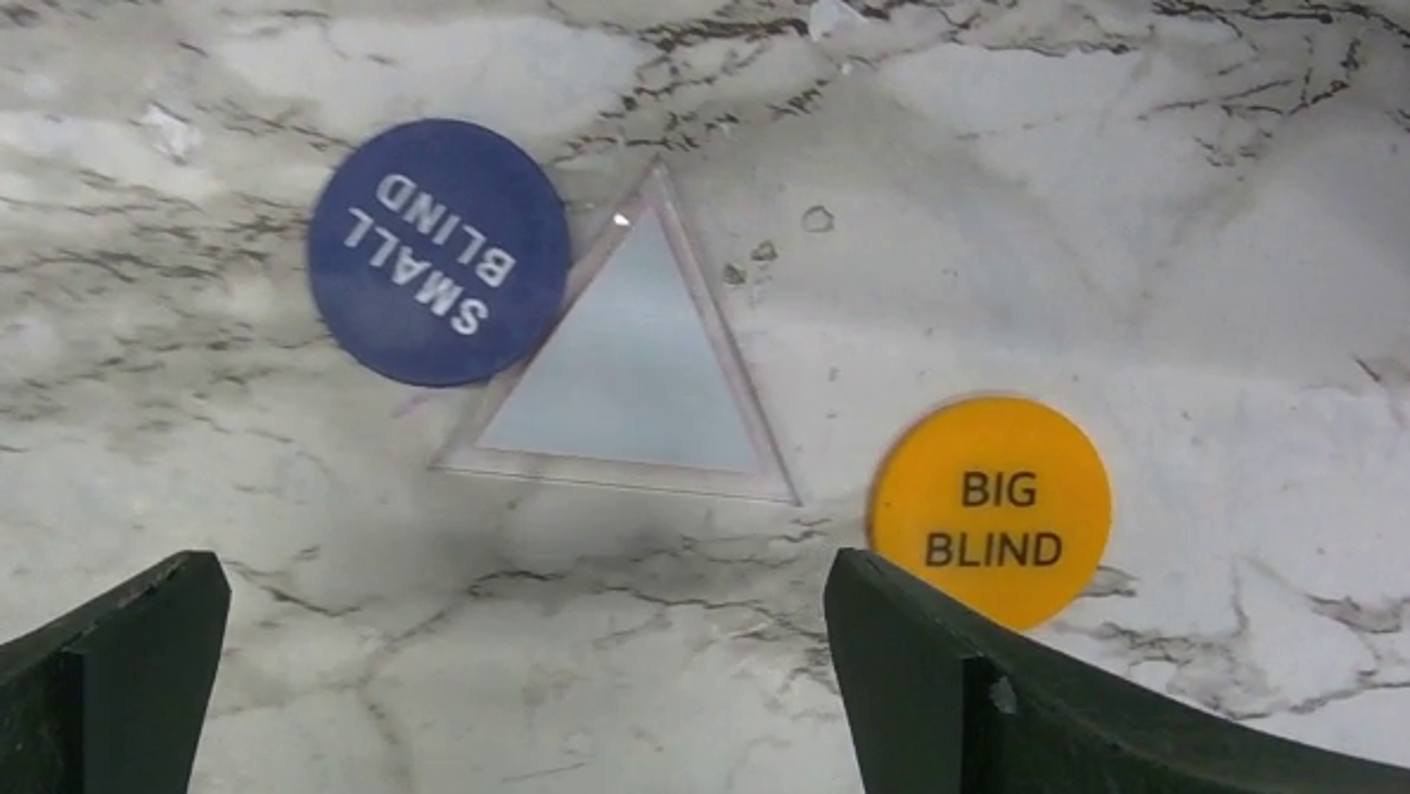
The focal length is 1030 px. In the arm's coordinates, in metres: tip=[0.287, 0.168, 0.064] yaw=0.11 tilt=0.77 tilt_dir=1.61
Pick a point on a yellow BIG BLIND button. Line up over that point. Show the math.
Yellow BIG BLIND button: at (989, 510)
Going straight down, the gripper lands at: (523, 514)
Error right in the image ≈ 0.092 m
Error up in the image ≈ -0.001 m
Image right, in the arm's axes = (cos(yaw), sin(yaw)) = (cos(0.11), sin(0.11)) = (0.994, 0.110)
Image up, in the arm's axes = (-sin(yaw), cos(yaw)) = (-0.110, 0.994)
Move = error right * image right + error up * image up = 0.092 * (0.994, 0.110) + (-0.001) * (-0.110, 0.994) = (0.092, 0.009) m
New position = tip + move = (0.287, 0.168) + (0.092, 0.009) = (0.379, 0.177) m
Length of the move = sqrt(0.092^2 + 0.009^2) = 0.092 m
Already lined up (within 0.02 m)? 0.092 >= 0.02, so no
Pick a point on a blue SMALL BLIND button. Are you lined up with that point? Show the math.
Blue SMALL BLIND button: at (439, 250)
Going straight down, the gripper lands at: (523, 514)
Error right in the image ≈ -0.014 m
Error up in the image ≈ 0.050 m
Image right, in the arm's axes = (cos(yaw), sin(yaw)) = (cos(0.11), sin(0.11)) = (0.994, 0.110)
Image up, in the arm's axes = (-sin(yaw), cos(yaw)) = (-0.110, 0.994)
Move = error right * image right + error up * image up = -0.014 * (0.994, 0.110) + 0.050 * (-0.110, 0.994) = (-0.019, 0.048) m
New position = tip + move = (0.287, 0.168) + (-0.019, 0.048) = (0.268, 0.216) m
Length of the move = sqrt((-0.019)^2 + 0.048^2) = 0.052 m
Lined up (within 0.02 m)? 0.052 >= 0.02, so no
